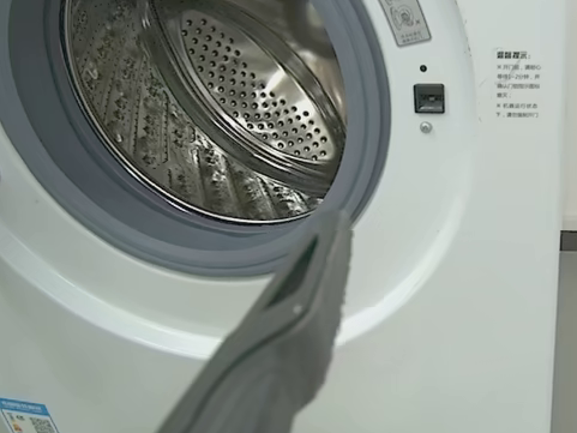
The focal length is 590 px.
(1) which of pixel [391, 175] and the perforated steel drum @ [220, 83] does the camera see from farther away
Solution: the perforated steel drum @ [220, 83]
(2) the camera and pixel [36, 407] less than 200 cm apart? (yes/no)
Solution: yes
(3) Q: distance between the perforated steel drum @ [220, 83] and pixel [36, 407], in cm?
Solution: 47.6 cm
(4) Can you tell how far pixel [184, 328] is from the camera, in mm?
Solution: 619 mm
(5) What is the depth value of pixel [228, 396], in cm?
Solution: 7.9 cm
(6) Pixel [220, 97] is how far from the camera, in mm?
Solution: 938 mm
